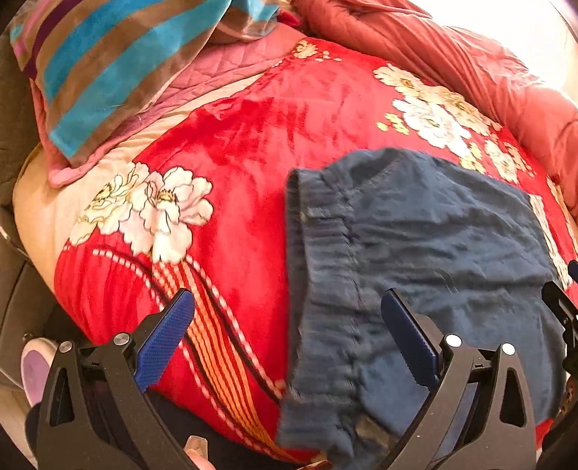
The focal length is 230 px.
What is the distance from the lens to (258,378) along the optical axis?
0.123 metres

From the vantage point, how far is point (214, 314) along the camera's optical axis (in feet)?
0.460

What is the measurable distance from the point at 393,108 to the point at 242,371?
38.9cm

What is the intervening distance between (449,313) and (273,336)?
0.433 feet

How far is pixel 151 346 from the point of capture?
6.5 cm

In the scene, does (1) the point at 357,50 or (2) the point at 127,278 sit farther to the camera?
(1) the point at 357,50

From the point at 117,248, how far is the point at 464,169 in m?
0.396

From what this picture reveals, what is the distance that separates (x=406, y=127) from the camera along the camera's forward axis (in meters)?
0.278

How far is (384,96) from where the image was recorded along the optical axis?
31.8cm

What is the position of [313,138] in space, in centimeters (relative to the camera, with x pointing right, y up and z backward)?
(2.8, 10.9, -24.3)

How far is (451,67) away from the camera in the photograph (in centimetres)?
34.4

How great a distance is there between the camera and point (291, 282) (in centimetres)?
15.7

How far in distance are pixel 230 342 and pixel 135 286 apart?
8.5 cm

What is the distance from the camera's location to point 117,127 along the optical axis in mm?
224

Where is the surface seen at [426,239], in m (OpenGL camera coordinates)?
(0.117, -0.005, -0.170)

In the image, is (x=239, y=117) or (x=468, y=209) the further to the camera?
(x=239, y=117)

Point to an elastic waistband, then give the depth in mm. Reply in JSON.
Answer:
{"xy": [323, 274], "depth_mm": 146}

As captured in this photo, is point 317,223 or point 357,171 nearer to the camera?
point 317,223
